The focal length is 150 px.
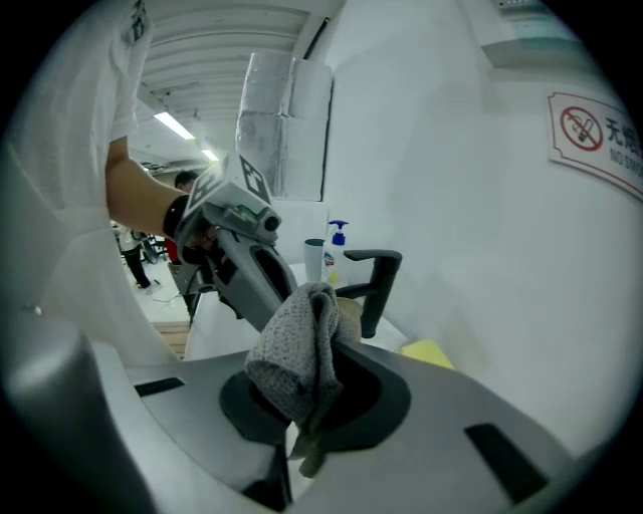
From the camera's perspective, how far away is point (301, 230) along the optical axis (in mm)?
597

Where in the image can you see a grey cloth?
[296,345]

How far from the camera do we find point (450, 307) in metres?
0.216

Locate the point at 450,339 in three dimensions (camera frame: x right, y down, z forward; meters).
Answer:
(0.238, 0.149, 0.209)

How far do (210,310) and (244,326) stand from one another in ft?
0.355

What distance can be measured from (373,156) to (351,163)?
0.108 metres

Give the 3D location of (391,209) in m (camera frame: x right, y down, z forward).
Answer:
(0.164, -0.119, 0.328)

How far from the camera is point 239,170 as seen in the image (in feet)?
0.408

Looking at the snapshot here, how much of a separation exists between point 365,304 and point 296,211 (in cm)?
44.1

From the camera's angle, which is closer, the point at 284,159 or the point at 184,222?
the point at 184,222

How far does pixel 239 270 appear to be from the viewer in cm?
10.4

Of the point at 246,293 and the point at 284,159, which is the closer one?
the point at 246,293

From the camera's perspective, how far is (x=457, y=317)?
0.664 ft

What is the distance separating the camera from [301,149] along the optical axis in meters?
0.537

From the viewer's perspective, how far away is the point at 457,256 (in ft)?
0.673

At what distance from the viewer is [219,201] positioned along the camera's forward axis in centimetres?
11.7

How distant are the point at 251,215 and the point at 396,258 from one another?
212mm

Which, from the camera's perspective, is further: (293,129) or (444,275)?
(293,129)
